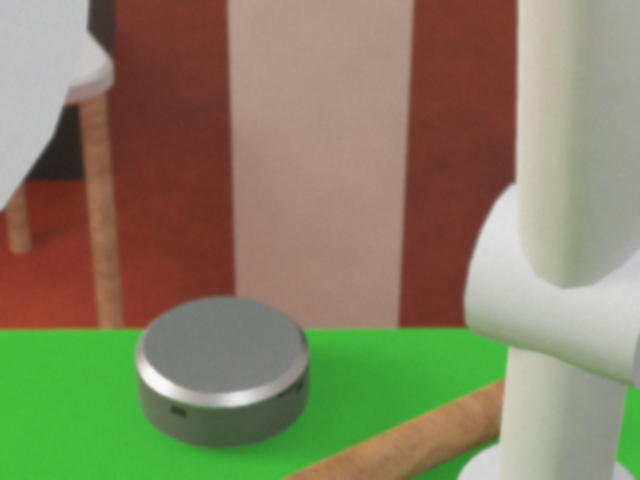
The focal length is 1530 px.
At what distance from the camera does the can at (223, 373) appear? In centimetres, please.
roughly 72.7cm

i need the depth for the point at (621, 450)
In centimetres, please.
roughly 73.7cm

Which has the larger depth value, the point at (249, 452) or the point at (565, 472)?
the point at (249, 452)

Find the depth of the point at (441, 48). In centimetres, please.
roughly 264.1cm

